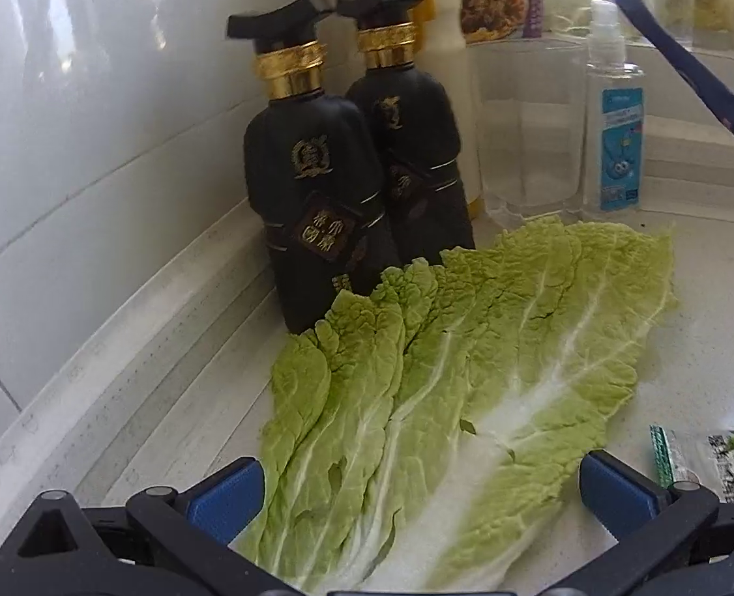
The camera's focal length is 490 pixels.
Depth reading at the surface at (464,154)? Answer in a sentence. In camera coordinates, the surface at (464,154) has a depth of 10.7 in.
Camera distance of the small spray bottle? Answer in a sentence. The distance from the camera to the small spray bottle comes out to 9.9 in.
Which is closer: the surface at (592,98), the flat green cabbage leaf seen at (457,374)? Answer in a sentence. Depth-wise, of the surface at (592,98) and the flat green cabbage leaf seen at (457,374), the nearer is the flat green cabbage leaf seen at (457,374).
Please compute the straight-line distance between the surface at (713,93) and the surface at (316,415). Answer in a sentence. Going straight from the surface at (713,93) to the surface at (316,415) covers 7.9 in.
